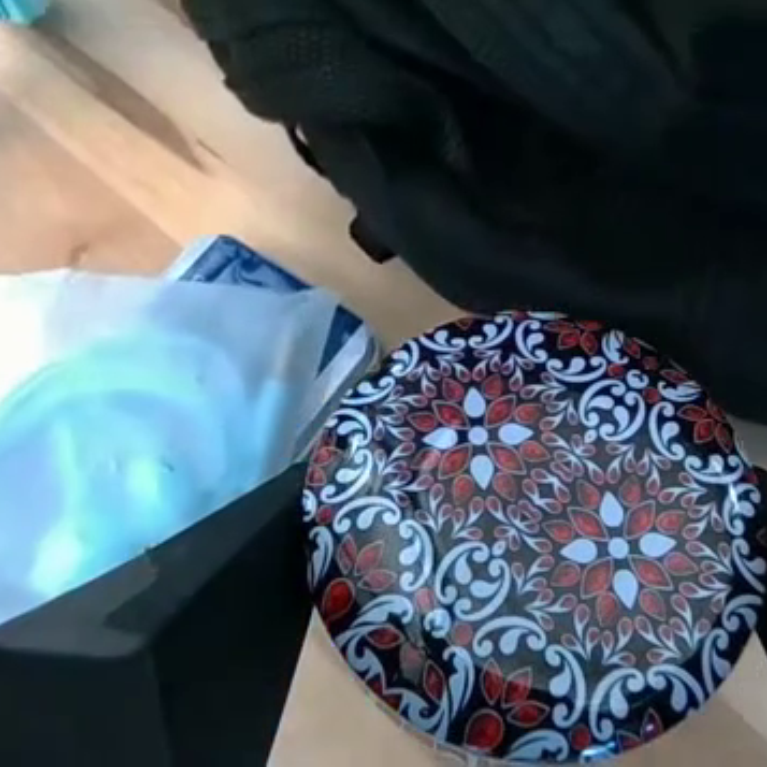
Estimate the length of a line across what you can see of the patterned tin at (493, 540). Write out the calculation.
Real span ~ 5.6 cm
Opposite edges: (309, 552), (759, 524)
Span in pixels = sqrt((759 - 309)**2 + (552 - 524)**2) = 451 px
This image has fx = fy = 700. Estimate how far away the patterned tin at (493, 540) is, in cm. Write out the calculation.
Depth = focal length * real span / span in pixels = 700 * 5.6 / 451 = 8.7 cm
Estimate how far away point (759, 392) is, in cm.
12.5
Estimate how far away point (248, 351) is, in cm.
13.6
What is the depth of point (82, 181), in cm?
18.5
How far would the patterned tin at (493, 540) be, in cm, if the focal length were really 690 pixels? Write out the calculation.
Depth = focal length * real span / span in pixels = 690 * 5.6 / 451 = 8.6 cm
